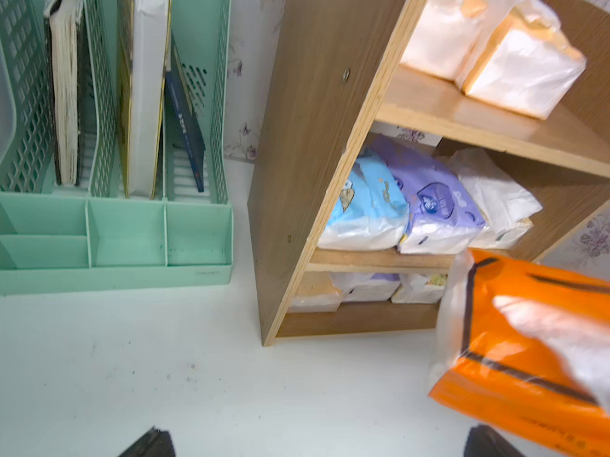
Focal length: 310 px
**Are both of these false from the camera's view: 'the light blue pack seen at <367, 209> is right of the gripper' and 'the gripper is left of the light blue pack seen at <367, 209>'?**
No

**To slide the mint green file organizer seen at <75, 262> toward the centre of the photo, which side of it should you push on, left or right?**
Left

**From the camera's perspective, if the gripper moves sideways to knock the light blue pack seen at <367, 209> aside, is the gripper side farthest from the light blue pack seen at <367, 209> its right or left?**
Left

